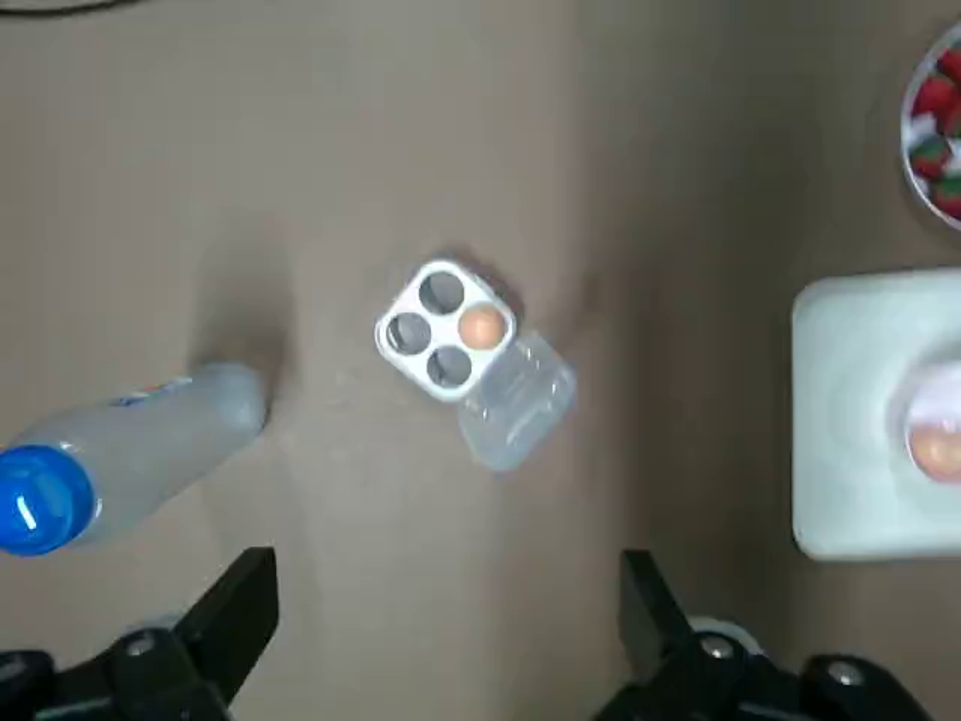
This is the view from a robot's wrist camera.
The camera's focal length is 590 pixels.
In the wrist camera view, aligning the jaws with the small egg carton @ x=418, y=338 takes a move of 5.7 cm to the left and 3.0 cm up.
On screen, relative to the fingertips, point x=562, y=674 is lower.
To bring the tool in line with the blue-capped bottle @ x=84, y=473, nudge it left.
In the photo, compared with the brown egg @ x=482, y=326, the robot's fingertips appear lower.
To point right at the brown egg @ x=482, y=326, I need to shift 0.2 cm to the right and 4.3 cm up.
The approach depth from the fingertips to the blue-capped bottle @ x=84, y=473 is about 17.2 cm.
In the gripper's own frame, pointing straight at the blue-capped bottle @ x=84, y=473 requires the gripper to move down.
